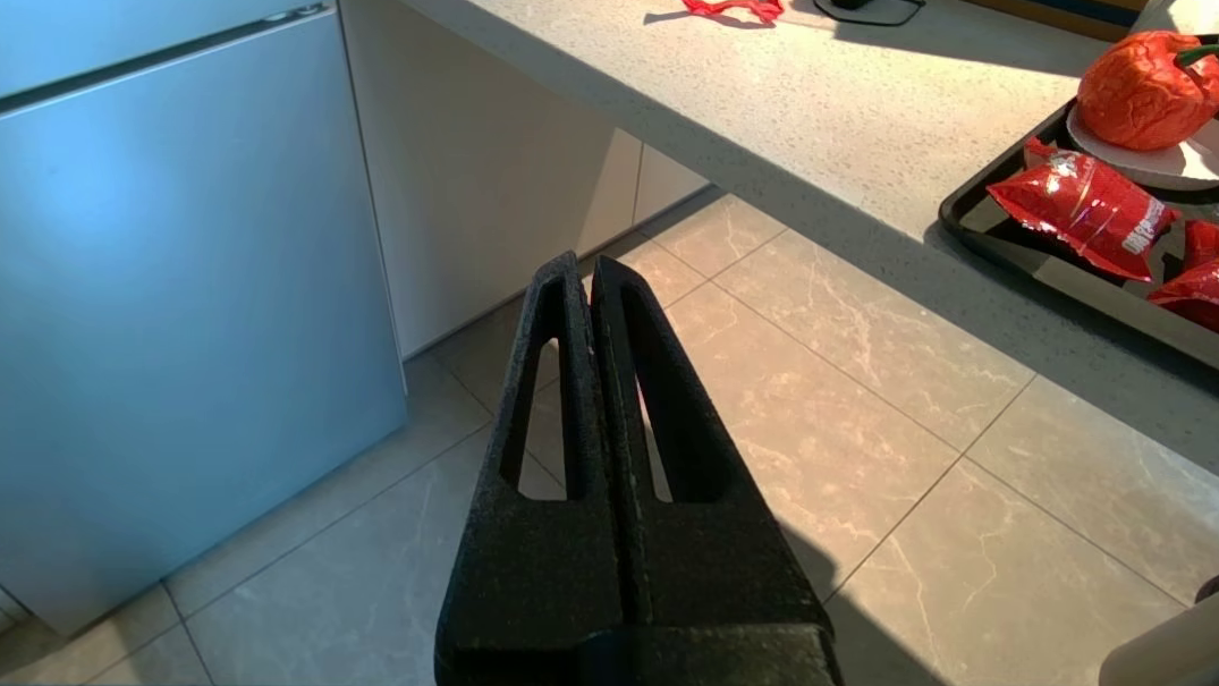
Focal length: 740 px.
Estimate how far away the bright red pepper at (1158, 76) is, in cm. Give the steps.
Real span ≈ 8.7 cm
Endpoints: (1137, 149), (1171, 32)
Apparent span = √((1171 - 1137)² + (149 - 32)²) = 122 px
Depth = focal length · real span / apparent span = 740 · 8.7 / 122 = 52.8 cm
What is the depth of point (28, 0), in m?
0.645
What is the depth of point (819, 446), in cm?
139.7
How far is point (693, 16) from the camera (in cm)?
69.1
